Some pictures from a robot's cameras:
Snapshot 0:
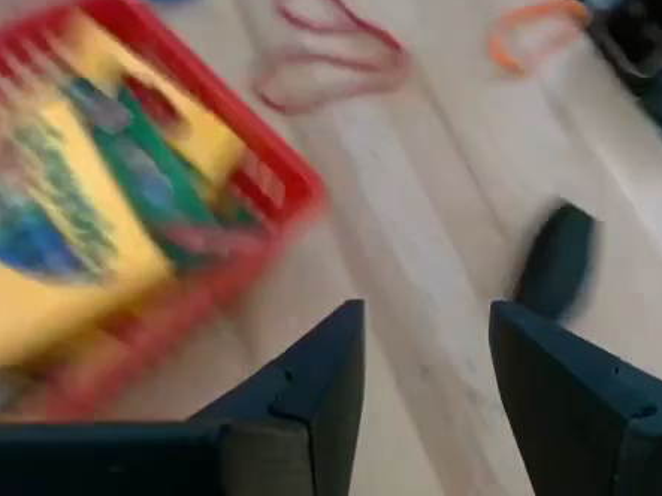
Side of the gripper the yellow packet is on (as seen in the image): left
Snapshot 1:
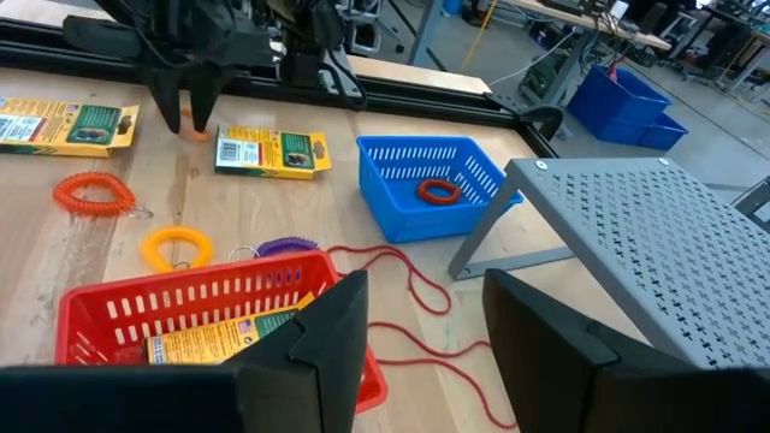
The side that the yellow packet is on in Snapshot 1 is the left.
